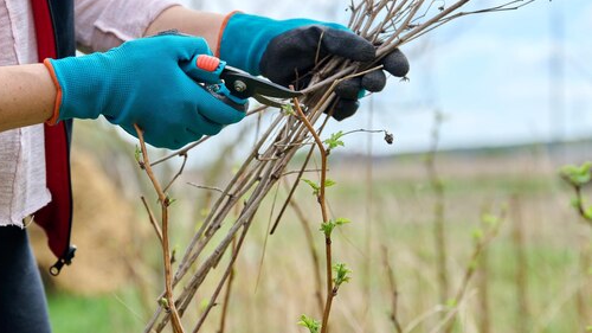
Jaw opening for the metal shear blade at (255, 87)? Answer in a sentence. The metal shear blade at (255, 87) is approximately 0.7 inches in width.
